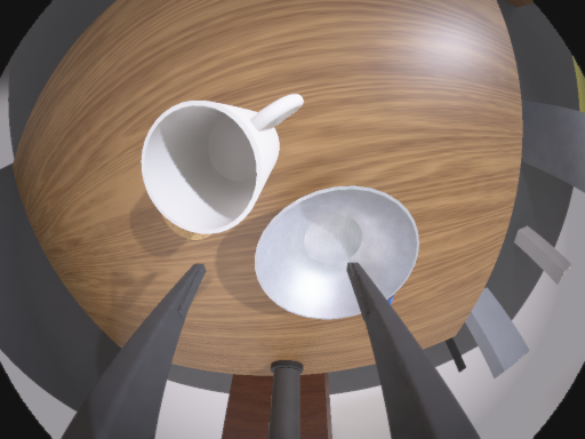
Work out how far the mug @ (211,161) is from the bowl @ (327,246). (in centimetres)
I'd say 17.8 cm.
Check whether the bowl @ (327,246) lies at a greater depth than the mug @ (211,161). Yes or no?
yes
Depth order question: does pixel (215,335) come after pixel (313,151) going away from the camera? Yes or no?
yes
nearer the camera? pixel (441,280) or pixel (370,89)
Closer: pixel (370,89)
I need to know which of pixel (413,248) and pixel (461,234) is farther from the camera.
That would be pixel (461,234).
How far away from the viewer does pixel (445,134) sit? (in centimetres)
Pixel (445,134) sits about 18.9 cm away.
